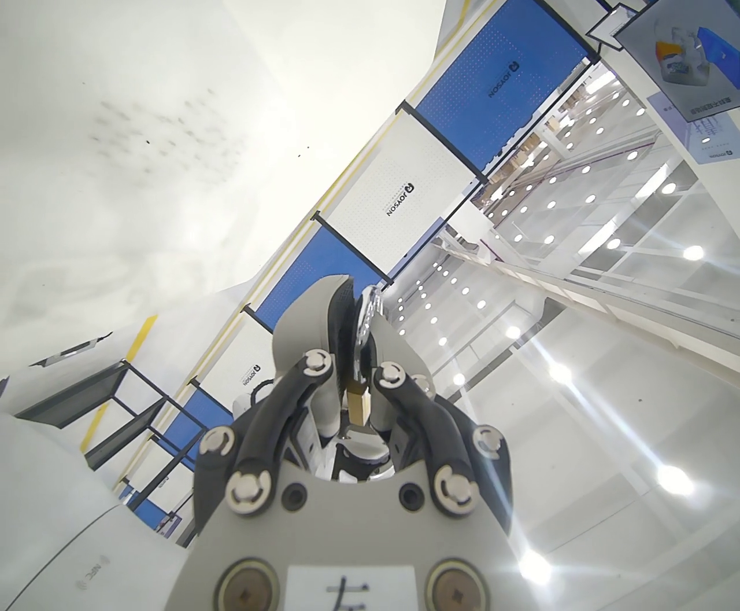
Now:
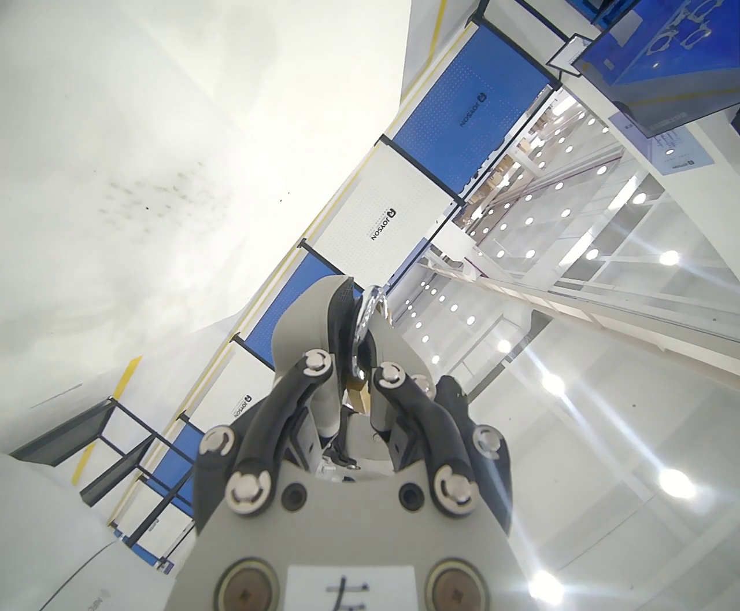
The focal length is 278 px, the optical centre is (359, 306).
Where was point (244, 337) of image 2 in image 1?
[254, 308]
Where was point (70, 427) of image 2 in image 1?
[83, 387]
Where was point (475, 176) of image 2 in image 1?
[499, 153]
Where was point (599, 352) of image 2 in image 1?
[611, 344]
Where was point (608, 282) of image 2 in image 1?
[627, 274]
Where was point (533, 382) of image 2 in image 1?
[540, 369]
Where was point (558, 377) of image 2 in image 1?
[565, 367]
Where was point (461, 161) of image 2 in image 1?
[486, 136]
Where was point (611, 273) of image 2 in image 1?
[631, 264]
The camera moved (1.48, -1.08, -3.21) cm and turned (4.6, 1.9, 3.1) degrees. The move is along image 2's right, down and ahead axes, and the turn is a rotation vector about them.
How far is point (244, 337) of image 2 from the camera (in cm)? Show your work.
Same point in image 1: (254, 308)
Lens distortion: small
Without the rotation = (254, 308) rotated by (-4.6, -1.9, -3.1) degrees = (244, 337)
Shift in x = 244 − 244 = 0 px, too small to triangulate
Depth ≈ 380.4 cm
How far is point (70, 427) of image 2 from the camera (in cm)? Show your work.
Same point in image 1: (83, 387)
Lens distortion: too large to triangulate
Depth ≈ 162.8 cm
